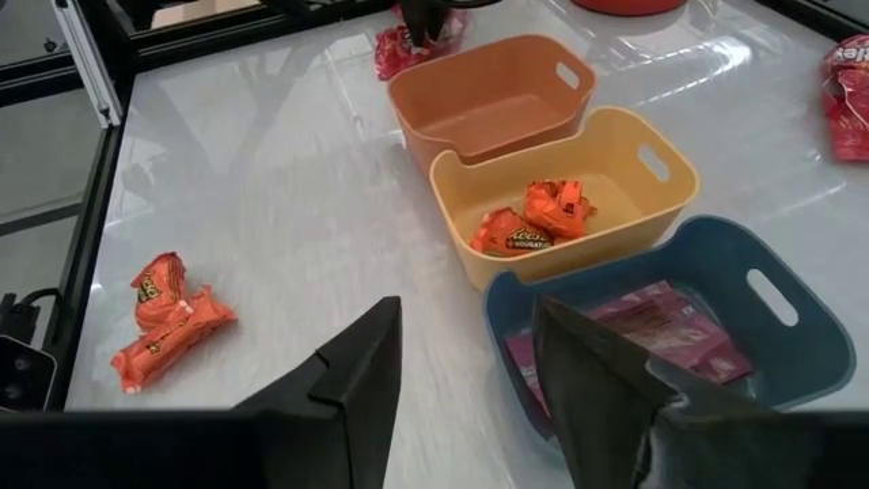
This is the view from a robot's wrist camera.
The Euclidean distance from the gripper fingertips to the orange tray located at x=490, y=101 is 0.346 metres.
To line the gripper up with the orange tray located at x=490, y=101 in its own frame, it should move 0.043 metres to the right and 0.036 metres up.
